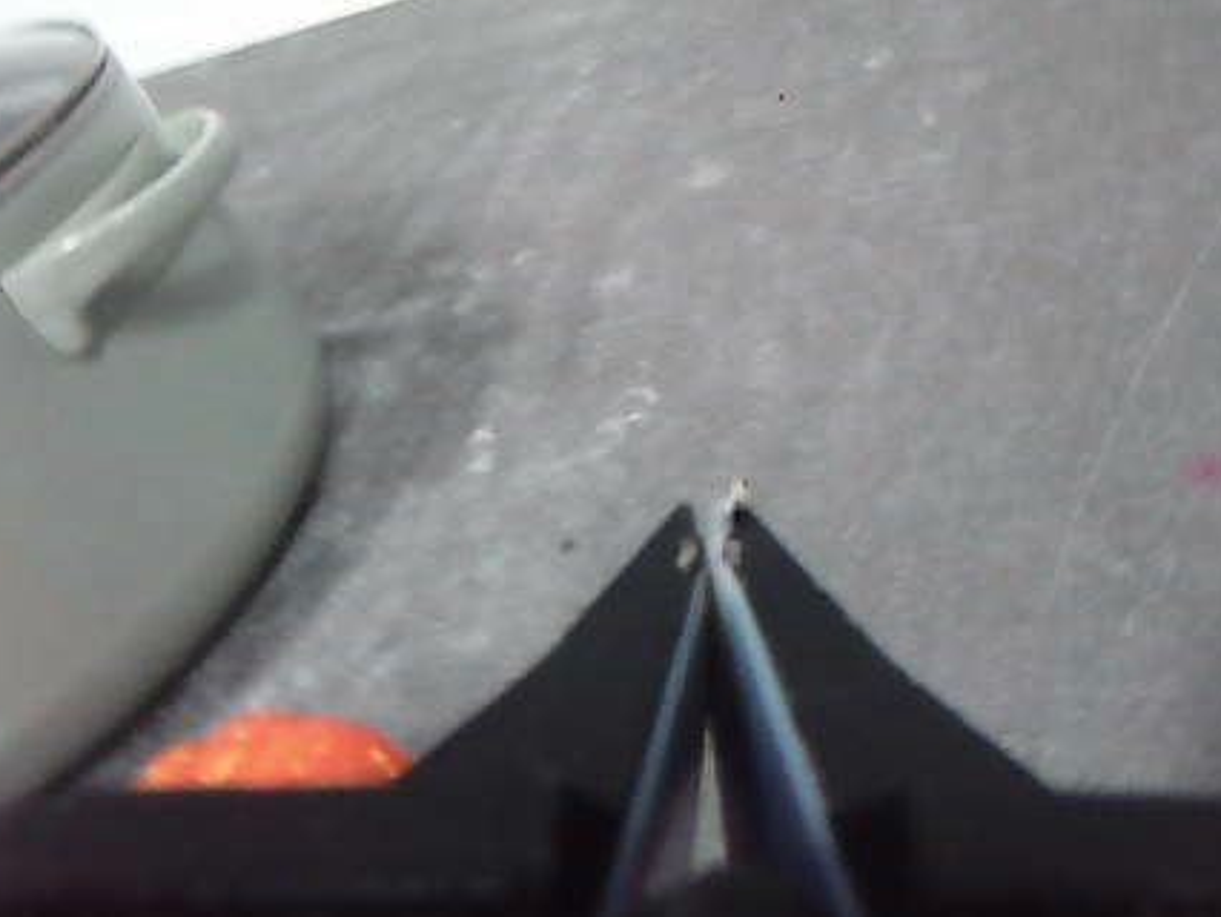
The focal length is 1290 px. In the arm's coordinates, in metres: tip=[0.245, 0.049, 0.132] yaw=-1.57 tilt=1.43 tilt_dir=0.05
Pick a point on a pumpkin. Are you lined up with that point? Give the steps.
Pumpkin: at (279, 755)
Where the gripper would land, going straight down: below the image
Error right in the image ≈ -0.109 m
Error up in the image ≈ 0.061 m
Image right, in the arm's axes = (cos(yaw), sin(yaw)) = (cos(-1.57), sin(-1.57)) = (0.001, -1.000)
Image up, in the arm's axes = (-sin(yaw), cos(yaw)) = (1.000, 0.001)
Move = error right × image right + error up × image up = -0.109 × (0.001, -1.000) + 0.061 × (1.000, 0.001) = (0.061, 0.109) m
New position = tip + move = (0.245, 0.049) + (0.061, 0.109) = (0.306, 0.158) m
Length of the move = √(0.061² + 0.109²) = 0.125 m
Lined up (within 0.02 m)? 0.125 ≥ 0.02, so no
